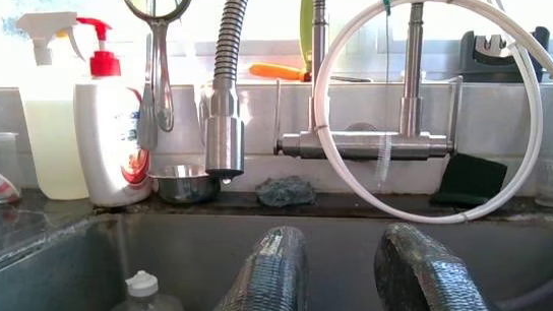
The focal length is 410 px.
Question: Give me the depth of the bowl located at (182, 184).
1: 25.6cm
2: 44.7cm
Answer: 2

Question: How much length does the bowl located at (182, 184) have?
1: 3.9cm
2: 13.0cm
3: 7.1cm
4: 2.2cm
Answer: 3

